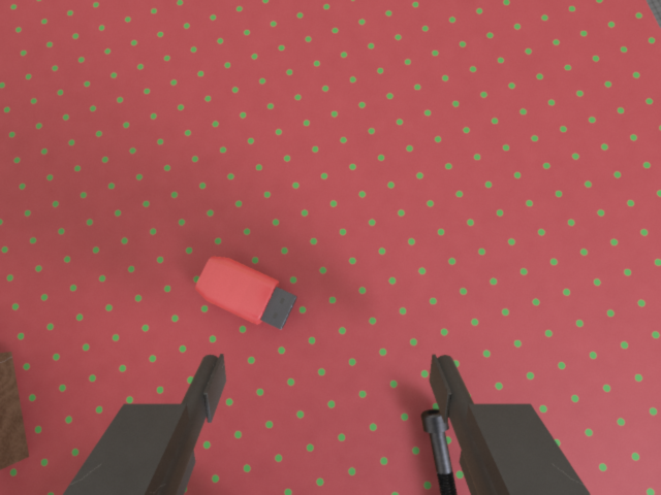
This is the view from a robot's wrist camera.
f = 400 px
- Is the gripper more to the left than the plug is? Return a boolean.
- False
- To grab the bolt, do I steer left or right?
- Right.
- In the left-right direction, how far is the spot at 149,79 from the fingers?
- Left: 8.0 cm.
- Identify whether the spot at 429,255 is left or right of the gripper in the image.
- Right.
